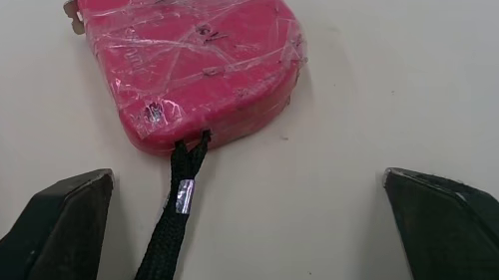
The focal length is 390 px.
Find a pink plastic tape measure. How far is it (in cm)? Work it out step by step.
Location: (199, 48)
Edges: (108, 81), (301, 29)
Size in the image = √((301 − 108)² + (81 − 29)²) = 200 px
True size ≈ 5.3 cm
Depth = focal length × true size ÷ size in the image = 390 × 5.3 ÷ 200 = 10.3 cm
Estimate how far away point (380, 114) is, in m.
0.112
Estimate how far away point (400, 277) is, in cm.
8.9
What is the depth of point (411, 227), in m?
0.090
